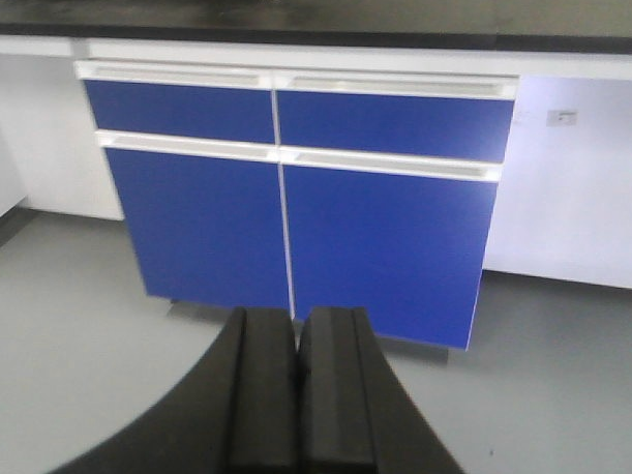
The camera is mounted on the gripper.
closer: the spot at pixel [109, 327] or the spot at pixel [473, 156]: the spot at pixel [473, 156]
camera-to-spot at pixel [318, 320] distance: 0.109 metres
camera depth of the spot at pixel [233, 425]: 0.080 metres
the spot at pixel [621, 405] or the spot at pixel [607, 314] in front: the spot at pixel [621, 405]
range the spot at pixel [318, 320] to the spot at pixel [607, 314]: 1.481 metres
